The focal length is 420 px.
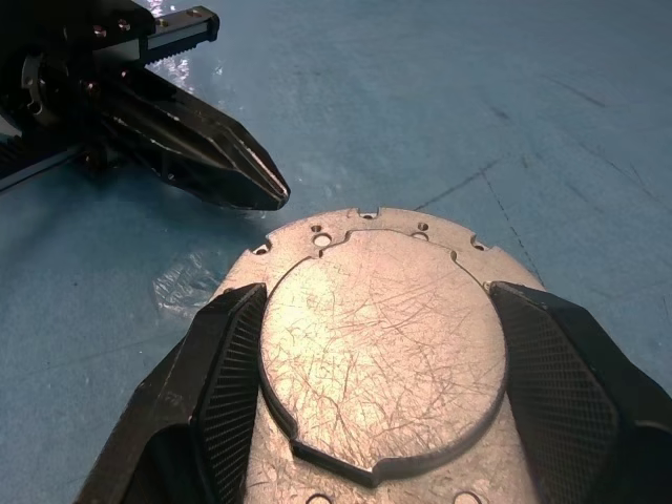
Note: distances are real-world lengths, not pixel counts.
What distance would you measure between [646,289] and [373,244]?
0.115 meters

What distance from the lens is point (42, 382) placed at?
12.1 cm

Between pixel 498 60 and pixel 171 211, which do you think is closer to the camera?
pixel 171 211

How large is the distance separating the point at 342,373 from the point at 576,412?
42 mm

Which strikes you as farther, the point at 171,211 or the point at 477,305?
the point at 171,211

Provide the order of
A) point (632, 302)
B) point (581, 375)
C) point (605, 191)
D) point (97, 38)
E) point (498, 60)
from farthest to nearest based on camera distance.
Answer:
1. point (498, 60)
2. point (605, 191)
3. point (632, 302)
4. point (97, 38)
5. point (581, 375)

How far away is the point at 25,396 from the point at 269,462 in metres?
0.086

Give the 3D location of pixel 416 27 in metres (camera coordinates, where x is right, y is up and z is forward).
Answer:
(0.056, 0.148, 0.272)

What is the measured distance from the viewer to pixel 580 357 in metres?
0.070

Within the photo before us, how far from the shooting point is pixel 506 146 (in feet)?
0.656

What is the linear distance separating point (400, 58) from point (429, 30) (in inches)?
1.76

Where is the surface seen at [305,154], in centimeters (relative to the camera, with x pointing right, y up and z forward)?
(-1.2, 4.4, 18.7)

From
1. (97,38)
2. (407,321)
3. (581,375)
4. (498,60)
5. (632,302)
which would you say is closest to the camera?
(581,375)

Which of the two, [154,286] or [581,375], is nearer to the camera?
[581,375]

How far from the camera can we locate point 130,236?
0.154m

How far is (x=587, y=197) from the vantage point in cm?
18.1

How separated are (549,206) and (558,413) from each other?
0.126 meters

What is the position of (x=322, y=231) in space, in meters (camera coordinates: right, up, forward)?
(-0.003, 0.006, 0.118)

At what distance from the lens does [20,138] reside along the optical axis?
13.7 cm

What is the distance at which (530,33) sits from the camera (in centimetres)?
27.6

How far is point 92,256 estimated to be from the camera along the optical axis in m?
0.148

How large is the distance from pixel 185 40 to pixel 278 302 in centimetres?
12.9

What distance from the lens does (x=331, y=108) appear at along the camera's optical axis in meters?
0.210
